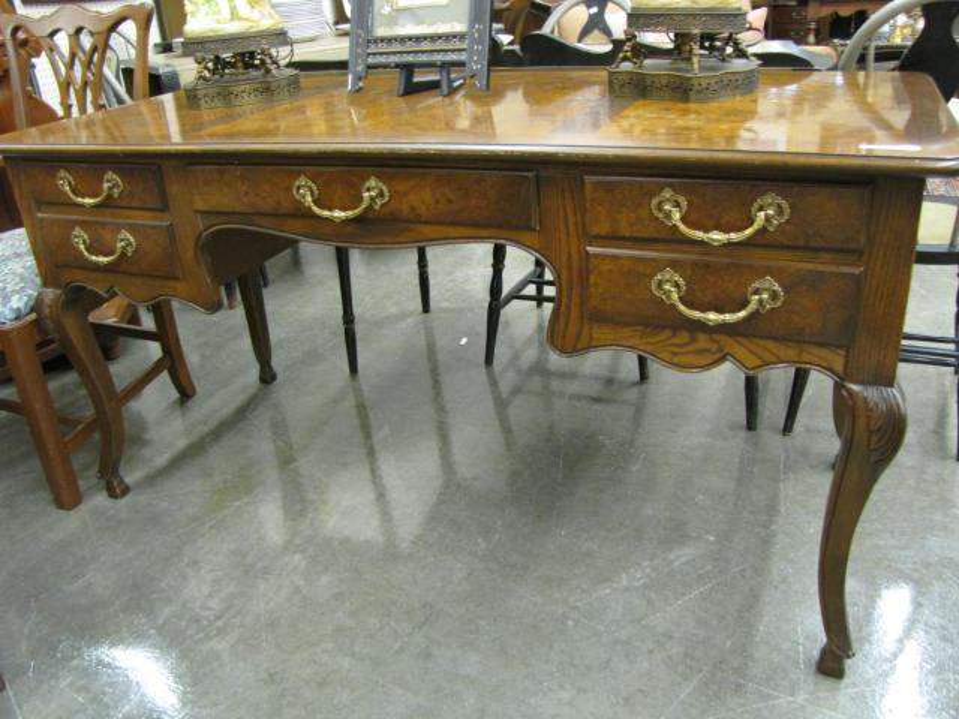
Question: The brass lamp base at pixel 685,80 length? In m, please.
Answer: around 0.24 m

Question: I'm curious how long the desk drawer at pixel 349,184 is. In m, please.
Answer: around 0.52 m

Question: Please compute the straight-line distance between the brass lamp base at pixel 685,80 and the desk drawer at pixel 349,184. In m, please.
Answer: around 0.55 m

